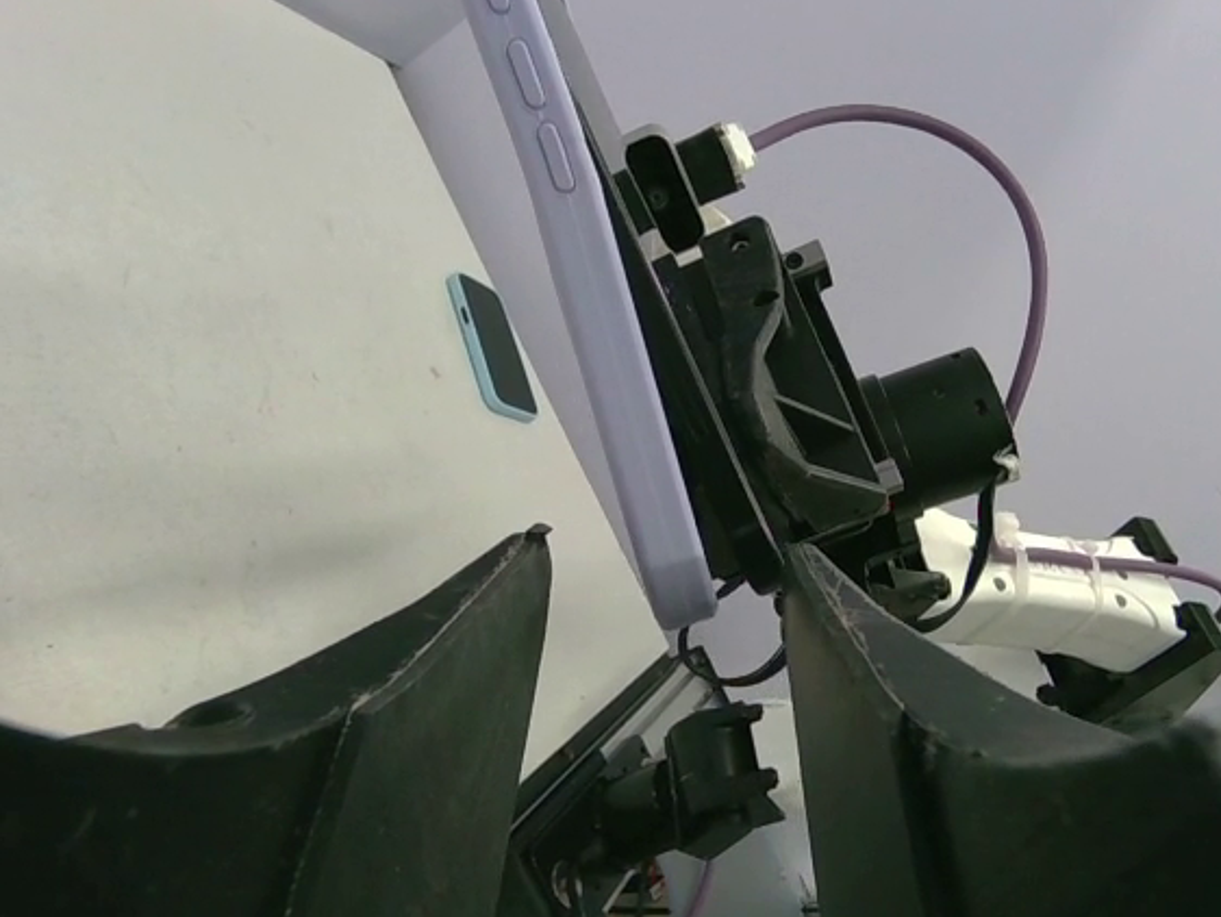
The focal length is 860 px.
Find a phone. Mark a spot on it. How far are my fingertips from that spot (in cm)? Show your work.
Where the fingertips would meet: pixel (661, 558), depth ≈ 14.9 cm
Phone: pixel (500, 368), depth ≈ 80.3 cm
Forward = object depth - fingertip depth = 80.3 - 14.9 = 65.4 cm
Right of the fingertips ≈ -17.3 cm
Down from the fingertips ≈ -10.3 cm
Total distance = √(forward² + right² + down²) = √(65.4² + (-17.3)² + (-10.3)²) = 68.4 cm
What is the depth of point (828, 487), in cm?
20.8
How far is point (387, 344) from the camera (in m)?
0.676
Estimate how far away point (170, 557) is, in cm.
42.4
